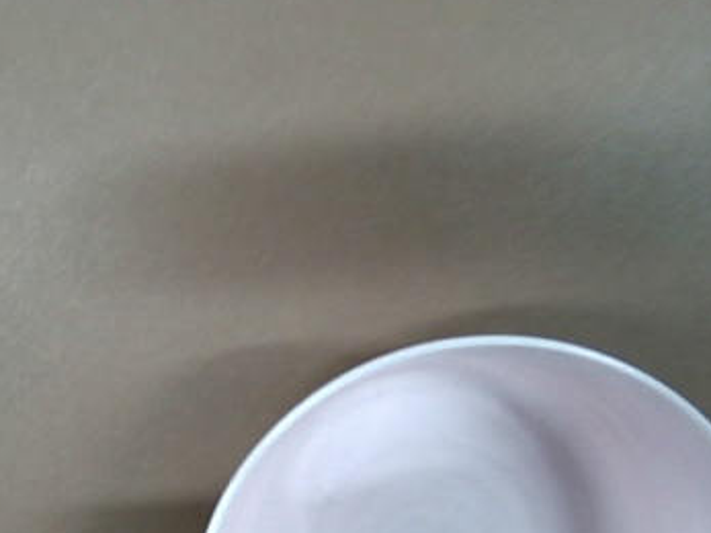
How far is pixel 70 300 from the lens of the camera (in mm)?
175

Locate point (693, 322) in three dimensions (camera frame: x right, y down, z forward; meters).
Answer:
(0.077, 0.014, 0.193)

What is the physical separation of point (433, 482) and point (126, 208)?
0.315ft

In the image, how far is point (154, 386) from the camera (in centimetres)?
17.8

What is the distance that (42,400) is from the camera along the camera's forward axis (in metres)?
0.175

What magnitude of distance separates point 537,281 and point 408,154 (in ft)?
0.136

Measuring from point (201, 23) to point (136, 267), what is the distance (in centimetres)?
5.5

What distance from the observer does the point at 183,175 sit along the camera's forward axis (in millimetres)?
177

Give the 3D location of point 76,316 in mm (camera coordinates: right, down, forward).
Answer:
(-64, 11, 175)

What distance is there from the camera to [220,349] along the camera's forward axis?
0.590 ft

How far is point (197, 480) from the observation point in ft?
0.592

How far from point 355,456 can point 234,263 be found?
0.053 meters

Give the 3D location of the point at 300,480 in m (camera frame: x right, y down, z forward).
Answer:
(-0.013, 0.050, 0.182)

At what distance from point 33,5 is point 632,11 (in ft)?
0.427

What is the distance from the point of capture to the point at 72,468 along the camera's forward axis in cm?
17.6

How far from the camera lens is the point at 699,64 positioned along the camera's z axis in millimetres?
190

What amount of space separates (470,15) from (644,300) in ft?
0.246

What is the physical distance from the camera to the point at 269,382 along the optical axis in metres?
0.181
